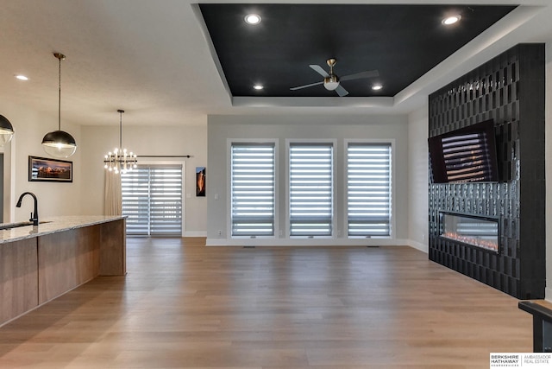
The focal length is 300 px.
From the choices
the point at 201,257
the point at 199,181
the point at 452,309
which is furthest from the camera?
the point at 199,181

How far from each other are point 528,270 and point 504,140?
164 centimetres

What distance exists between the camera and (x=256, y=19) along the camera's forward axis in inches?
131

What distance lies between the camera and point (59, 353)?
240cm

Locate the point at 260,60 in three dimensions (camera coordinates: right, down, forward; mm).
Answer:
(-229, -1875, 4492)

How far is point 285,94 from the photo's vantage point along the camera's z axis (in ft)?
20.1

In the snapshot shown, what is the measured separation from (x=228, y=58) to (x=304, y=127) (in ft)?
9.60

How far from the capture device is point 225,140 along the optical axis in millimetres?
6898

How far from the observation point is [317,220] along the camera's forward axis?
6938mm

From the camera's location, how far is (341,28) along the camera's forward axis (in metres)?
3.55

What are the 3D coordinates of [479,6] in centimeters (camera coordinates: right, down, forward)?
(214, -186, 310)

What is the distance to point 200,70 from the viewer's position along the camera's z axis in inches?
169

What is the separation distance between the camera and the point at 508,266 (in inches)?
148

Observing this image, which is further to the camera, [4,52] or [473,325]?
[4,52]

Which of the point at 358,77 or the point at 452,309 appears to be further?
the point at 358,77

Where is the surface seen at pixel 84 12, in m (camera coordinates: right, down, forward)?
(-1.84, -1.65, 2.84)

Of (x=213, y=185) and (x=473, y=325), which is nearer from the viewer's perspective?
(x=473, y=325)

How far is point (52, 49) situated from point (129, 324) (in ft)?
11.0

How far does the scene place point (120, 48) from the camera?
142 inches

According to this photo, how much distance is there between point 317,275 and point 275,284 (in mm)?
789

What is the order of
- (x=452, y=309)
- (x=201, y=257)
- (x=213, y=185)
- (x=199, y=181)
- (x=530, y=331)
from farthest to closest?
(x=199, y=181)
(x=213, y=185)
(x=201, y=257)
(x=452, y=309)
(x=530, y=331)

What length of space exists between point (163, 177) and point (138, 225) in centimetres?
151

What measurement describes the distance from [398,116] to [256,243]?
14.6ft
